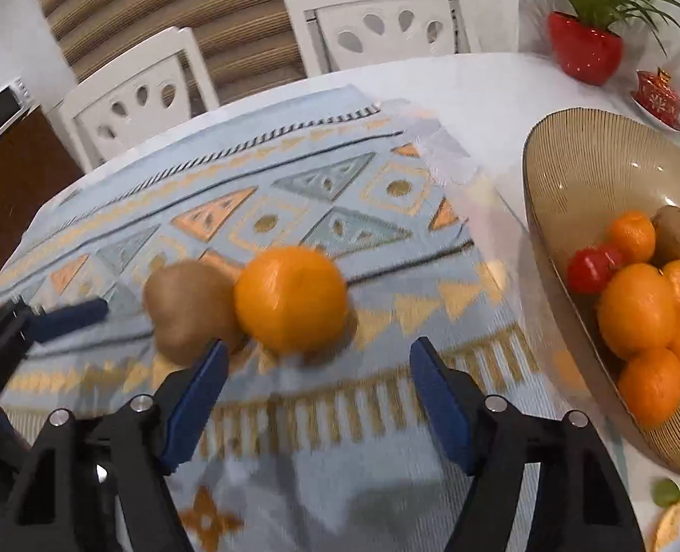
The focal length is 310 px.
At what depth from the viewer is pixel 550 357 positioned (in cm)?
13.5

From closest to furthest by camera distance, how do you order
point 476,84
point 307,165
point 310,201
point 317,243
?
point 317,243 → point 310,201 → point 307,165 → point 476,84

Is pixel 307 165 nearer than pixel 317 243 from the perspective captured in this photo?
No

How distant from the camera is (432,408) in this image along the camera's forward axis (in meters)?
0.094

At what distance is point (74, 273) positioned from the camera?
24.1 centimetres

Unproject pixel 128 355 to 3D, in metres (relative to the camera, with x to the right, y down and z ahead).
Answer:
(-0.152, 0.060, 0.182)

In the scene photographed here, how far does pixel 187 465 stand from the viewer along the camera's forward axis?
0.136 m

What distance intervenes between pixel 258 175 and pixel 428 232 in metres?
0.153

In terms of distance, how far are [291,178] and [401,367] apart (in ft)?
0.559

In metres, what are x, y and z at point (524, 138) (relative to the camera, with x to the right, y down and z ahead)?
(0.195, -0.139, 0.257)

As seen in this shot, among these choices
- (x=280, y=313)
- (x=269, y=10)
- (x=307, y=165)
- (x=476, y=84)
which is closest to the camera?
(x=280, y=313)

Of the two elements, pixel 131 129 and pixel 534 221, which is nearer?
pixel 534 221

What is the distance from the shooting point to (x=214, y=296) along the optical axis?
0.150m

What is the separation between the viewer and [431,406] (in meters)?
0.096

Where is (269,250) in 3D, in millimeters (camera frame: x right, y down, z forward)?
(-35, -13, 152)

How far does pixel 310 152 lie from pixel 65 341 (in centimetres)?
29.1

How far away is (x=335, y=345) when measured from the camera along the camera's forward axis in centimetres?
16.5

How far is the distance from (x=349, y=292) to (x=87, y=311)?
0.160 metres

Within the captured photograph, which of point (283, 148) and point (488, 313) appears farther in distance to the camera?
point (283, 148)

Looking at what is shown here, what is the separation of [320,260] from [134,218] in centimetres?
23.5

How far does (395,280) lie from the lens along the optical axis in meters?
0.179

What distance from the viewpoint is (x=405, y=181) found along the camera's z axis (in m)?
0.220

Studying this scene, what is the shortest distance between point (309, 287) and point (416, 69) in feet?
1.387
